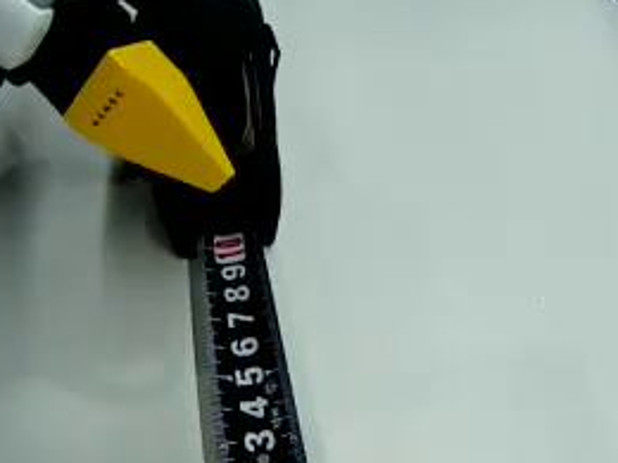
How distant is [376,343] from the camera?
15.6 cm

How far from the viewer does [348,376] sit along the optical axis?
5.84 inches

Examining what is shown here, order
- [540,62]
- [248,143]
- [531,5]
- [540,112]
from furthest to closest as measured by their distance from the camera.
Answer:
[531,5] → [540,62] → [540,112] → [248,143]

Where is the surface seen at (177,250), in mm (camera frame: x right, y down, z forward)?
(-48, 7, 178)

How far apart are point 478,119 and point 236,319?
0.17 meters

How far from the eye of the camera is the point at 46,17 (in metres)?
0.11

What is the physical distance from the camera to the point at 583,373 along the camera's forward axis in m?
0.15

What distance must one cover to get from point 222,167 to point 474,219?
0.341 ft

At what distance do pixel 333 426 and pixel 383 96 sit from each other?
6.86 inches

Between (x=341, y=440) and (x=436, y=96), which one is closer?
(x=341, y=440)

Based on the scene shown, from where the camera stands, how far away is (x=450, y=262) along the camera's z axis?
0.589ft

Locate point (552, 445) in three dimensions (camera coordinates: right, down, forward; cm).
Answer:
(7.6, 6.3, 13.1)

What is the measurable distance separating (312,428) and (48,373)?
8.8cm

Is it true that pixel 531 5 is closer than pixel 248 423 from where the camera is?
No

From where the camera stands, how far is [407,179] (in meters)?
0.21

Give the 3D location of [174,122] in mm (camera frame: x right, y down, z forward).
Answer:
(-37, -31, 134)

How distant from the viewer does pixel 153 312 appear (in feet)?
0.54

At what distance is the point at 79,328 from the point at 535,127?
0.23 meters

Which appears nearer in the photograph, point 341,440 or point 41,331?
point 341,440

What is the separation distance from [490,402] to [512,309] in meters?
0.04

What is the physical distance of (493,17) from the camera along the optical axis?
13.37 inches

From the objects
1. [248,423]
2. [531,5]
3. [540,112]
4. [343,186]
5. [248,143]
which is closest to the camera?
[248,423]

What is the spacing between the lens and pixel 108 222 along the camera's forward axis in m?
0.19
